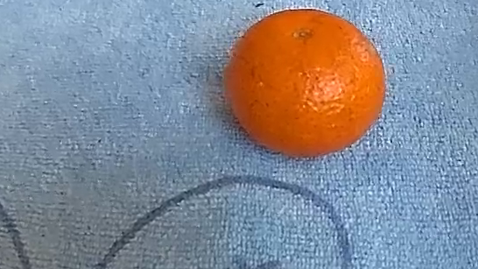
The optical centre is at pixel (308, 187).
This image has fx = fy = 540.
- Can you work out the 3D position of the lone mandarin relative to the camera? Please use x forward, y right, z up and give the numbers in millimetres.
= (120, 0, 22)
